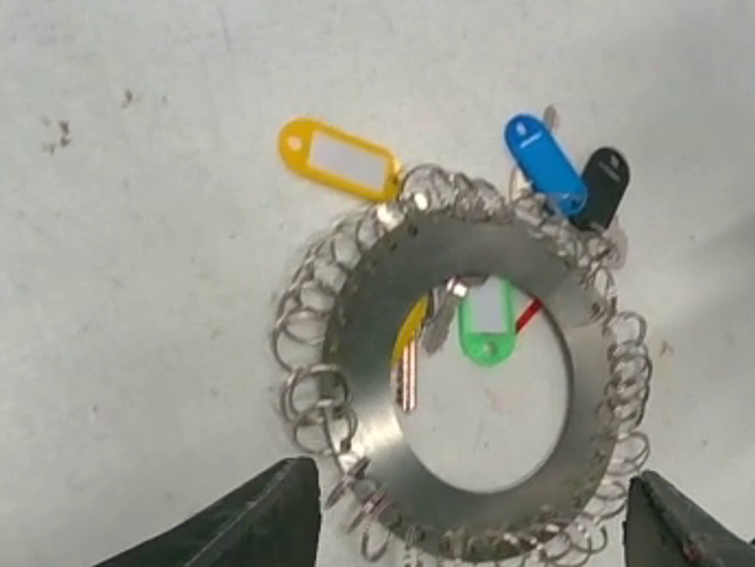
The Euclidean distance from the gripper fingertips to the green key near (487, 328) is 0.20 meters.
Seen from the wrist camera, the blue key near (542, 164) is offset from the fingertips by 0.02 meters right.
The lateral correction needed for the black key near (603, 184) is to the right.
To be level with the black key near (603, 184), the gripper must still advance 0.24 meters.
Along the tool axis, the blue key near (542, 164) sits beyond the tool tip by 0.22 meters.
